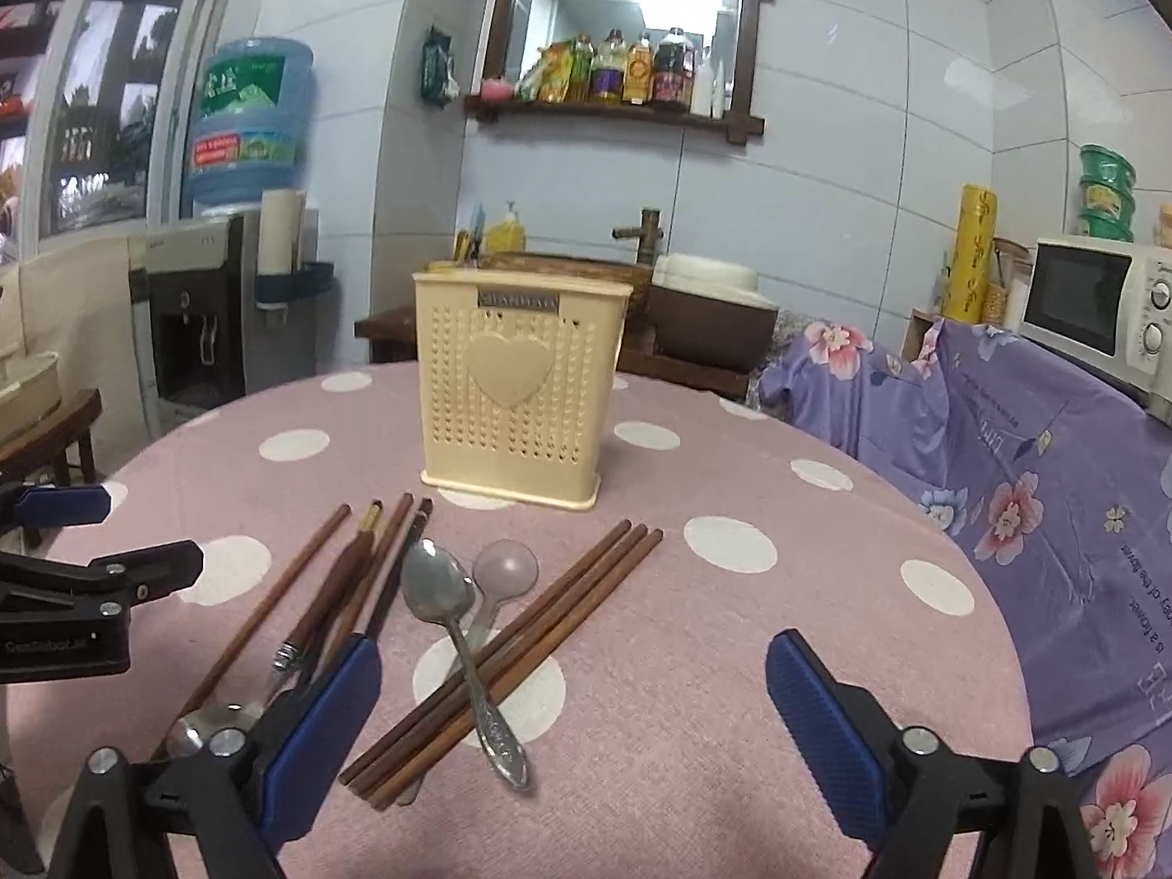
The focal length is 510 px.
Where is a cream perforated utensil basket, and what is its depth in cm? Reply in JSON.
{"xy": [516, 354], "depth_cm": 31.6}
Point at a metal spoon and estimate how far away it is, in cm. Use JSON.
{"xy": [439, 595], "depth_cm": 25.0}
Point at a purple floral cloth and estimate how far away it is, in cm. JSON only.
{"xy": [969, 417], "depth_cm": 76.6}
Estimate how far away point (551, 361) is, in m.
0.32
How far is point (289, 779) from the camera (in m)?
0.06
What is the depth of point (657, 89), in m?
0.89
